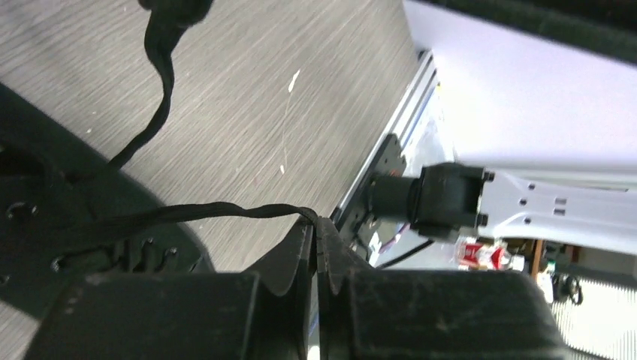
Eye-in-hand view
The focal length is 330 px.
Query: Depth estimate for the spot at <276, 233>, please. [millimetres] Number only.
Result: 324
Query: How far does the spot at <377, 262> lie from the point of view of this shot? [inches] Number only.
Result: 19.2
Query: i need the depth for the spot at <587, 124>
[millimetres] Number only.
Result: 543
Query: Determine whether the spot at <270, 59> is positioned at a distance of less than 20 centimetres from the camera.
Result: No
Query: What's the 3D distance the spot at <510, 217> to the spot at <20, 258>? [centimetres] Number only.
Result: 37.0
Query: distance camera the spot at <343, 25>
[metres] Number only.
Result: 0.388
